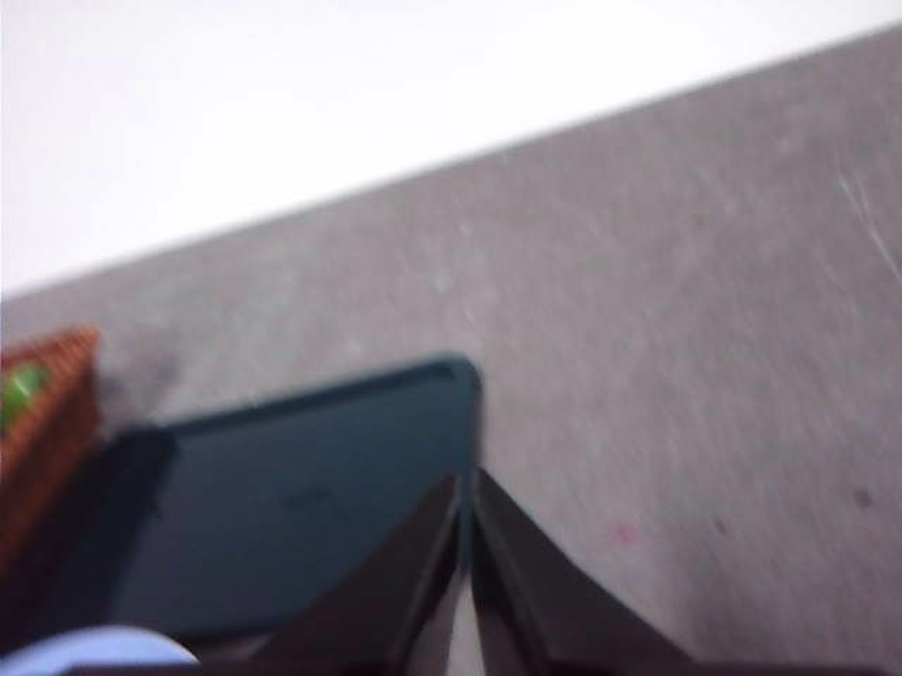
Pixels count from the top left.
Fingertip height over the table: 126 millimeters
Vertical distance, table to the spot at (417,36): 131 millimeters
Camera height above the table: 215 millimeters
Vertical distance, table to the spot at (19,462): 45 millimeters
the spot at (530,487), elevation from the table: 0 millimeters
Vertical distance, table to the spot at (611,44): 70 millimeters
